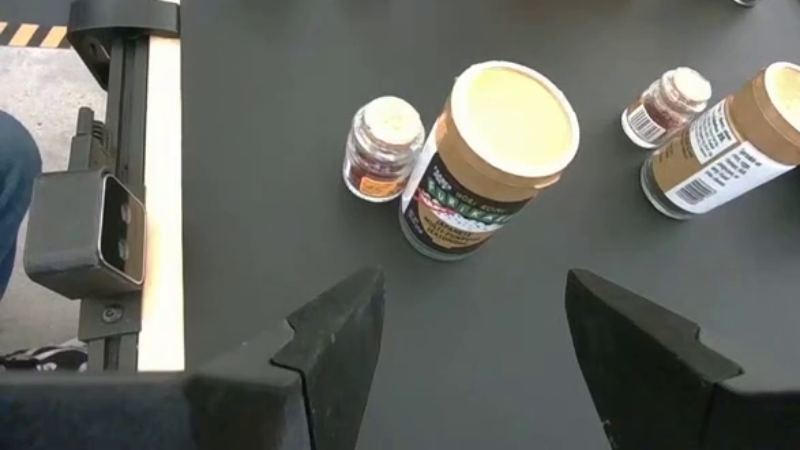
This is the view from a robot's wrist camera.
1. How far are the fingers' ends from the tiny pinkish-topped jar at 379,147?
13.3 cm
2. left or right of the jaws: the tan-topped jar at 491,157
Right
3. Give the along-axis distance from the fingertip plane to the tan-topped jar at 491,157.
7.2 cm
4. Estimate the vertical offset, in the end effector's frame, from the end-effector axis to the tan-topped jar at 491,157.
1.3 cm up
